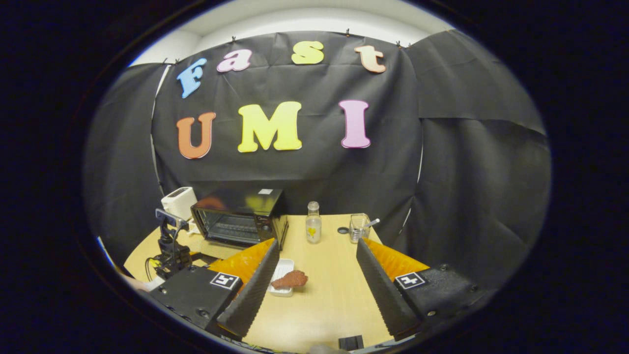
Distance (the meat at (291, 279), the surface at (316, 166)): 63.2 centimeters.
camera range to the meat at (291, 279): 32.8 centimeters.
the surface at (316, 166) camera depth: 83.2 centimeters.
the surface at (393, 128) camera distance: 76.0 centimeters.
